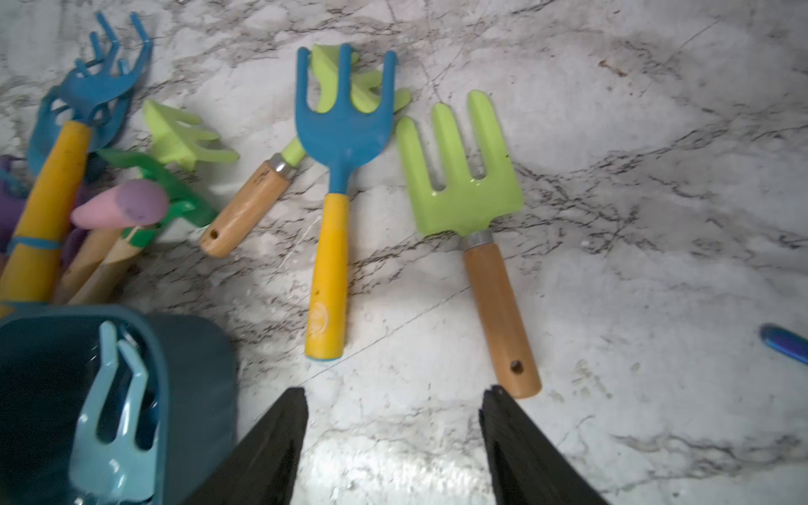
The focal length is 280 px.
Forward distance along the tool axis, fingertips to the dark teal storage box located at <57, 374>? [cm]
about 8.9 centimeters
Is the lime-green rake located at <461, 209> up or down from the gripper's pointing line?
up
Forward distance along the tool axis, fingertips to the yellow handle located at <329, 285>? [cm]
about 9.0 centimeters
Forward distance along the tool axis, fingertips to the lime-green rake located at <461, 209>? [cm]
about 11.7 centimeters
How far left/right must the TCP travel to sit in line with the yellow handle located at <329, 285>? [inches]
1.7 inches left
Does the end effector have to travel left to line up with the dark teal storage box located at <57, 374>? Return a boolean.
true
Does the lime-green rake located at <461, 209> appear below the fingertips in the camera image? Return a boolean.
false
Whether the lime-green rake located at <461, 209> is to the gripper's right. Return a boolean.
true
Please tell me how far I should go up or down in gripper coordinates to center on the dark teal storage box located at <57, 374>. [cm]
9.4 centimeters down
